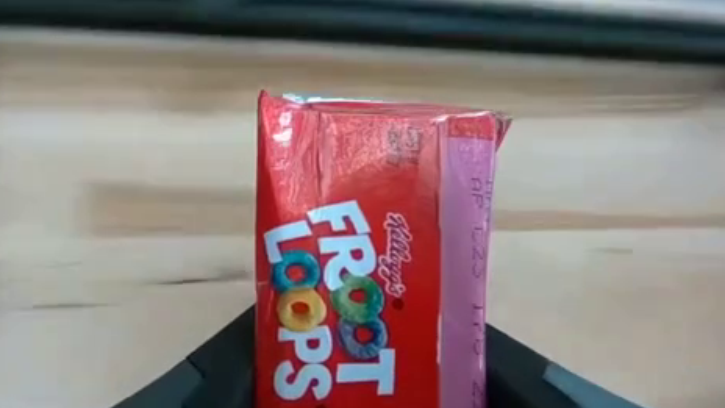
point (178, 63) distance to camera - 9 in
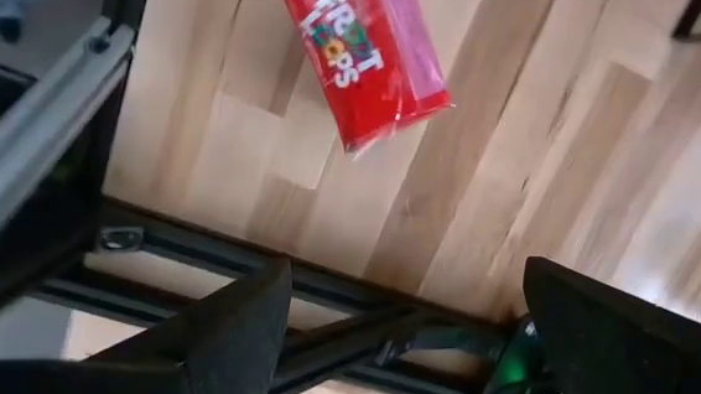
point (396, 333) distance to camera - 9 in
